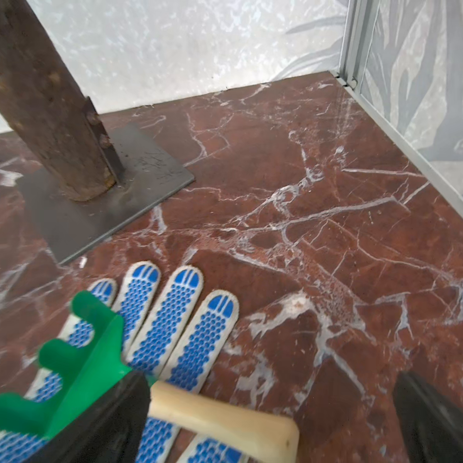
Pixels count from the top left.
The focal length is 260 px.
Operator: Please report the distance between the fingertips and the green rake at (x=69, y=360). No need to be exact. Say it as you would aloud.
Robot: Fourteen centimetres.
